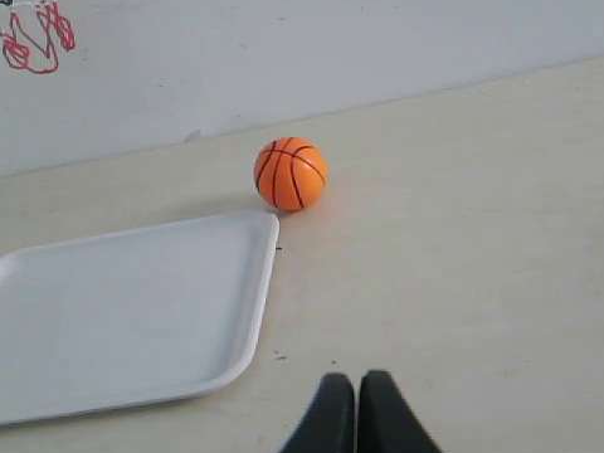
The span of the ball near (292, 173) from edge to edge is 6 centimeters.
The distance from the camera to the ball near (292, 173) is 50 centimeters.
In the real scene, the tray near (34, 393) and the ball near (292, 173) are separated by 24 centimeters, point to point.
